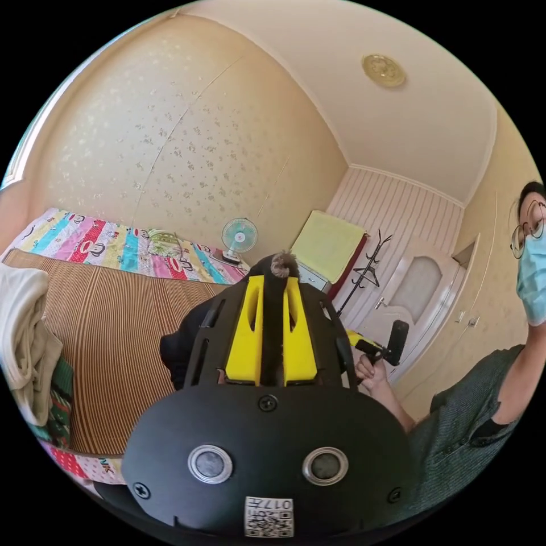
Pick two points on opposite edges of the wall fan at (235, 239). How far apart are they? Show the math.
Actual size ≈ 37.8 cm
Opposite edges: (222, 234), (252, 247)
Size in pixels = sqrt((252 - 222)^2 + (247 - 234)^2) = 33 px
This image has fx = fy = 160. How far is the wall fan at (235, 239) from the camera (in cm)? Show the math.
Depth = focal length * actual size / size in pixels = 160 * 37.8 / 33 = 183.3 cm
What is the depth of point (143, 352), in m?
0.443
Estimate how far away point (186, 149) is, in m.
1.138
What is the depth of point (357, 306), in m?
2.416
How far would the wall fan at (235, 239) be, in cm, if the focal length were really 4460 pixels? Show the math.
Depth = focal length * actual size / size in pixels = 4460 * 37.8 / 33 = 5108.7 cm
